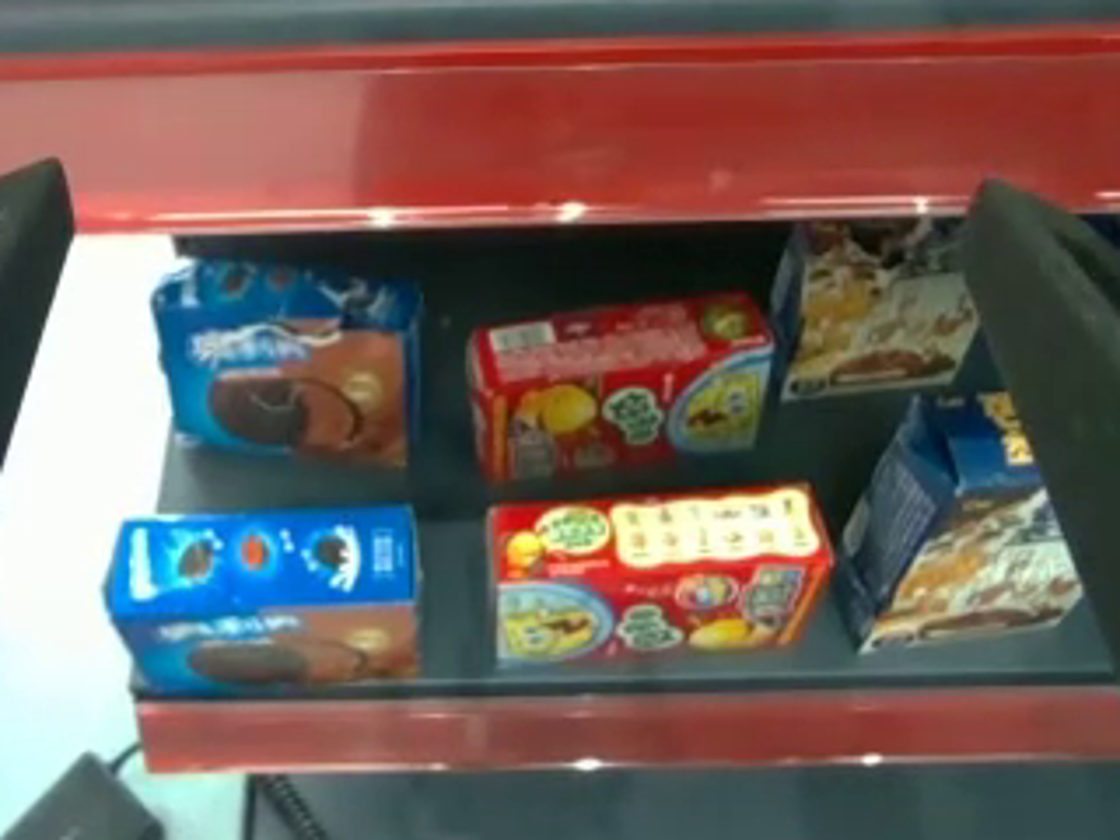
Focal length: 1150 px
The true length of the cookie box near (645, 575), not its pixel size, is 146 mm.
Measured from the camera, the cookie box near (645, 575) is 498 mm away.
